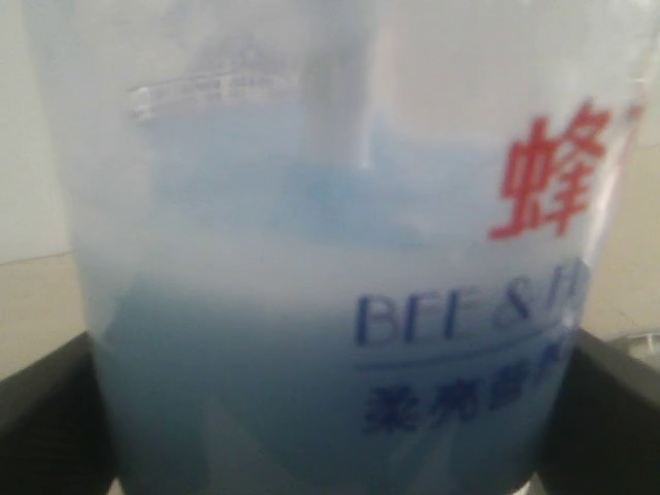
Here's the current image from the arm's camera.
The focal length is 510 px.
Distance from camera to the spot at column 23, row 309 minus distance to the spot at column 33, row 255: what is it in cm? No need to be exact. -5
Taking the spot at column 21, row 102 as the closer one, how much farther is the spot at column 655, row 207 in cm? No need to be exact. 18
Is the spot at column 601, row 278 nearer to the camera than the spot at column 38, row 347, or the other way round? spot at column 38, row 347
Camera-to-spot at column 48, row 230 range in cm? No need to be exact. 30
